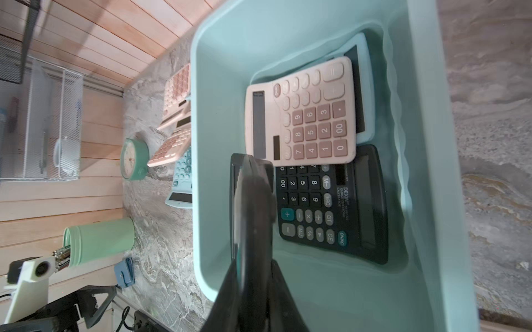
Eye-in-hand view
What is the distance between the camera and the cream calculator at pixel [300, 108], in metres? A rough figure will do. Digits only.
0.24
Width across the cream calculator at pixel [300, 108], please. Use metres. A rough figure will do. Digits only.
0.15
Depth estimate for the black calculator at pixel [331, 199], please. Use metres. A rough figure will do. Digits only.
0.23
